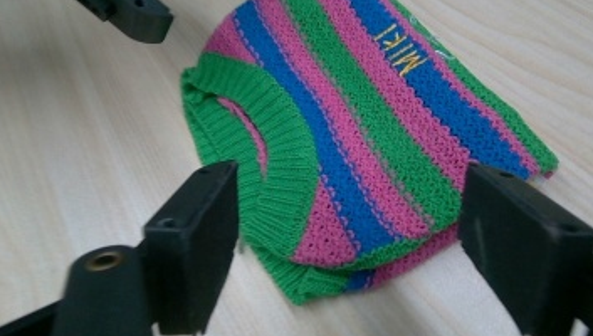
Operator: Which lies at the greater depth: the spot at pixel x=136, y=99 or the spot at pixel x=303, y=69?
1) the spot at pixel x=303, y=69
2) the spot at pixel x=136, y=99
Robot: 2
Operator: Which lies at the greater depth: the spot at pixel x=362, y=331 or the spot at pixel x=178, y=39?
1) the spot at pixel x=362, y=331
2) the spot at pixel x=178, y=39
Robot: 2
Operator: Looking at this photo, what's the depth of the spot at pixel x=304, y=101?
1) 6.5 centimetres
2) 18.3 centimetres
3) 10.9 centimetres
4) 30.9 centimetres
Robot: 2
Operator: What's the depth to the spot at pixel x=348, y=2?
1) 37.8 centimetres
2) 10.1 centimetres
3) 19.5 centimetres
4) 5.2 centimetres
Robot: 3
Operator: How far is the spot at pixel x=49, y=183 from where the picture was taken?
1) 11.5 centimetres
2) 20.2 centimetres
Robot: 2
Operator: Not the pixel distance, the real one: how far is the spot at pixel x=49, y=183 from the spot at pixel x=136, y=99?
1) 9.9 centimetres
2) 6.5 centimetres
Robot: 2
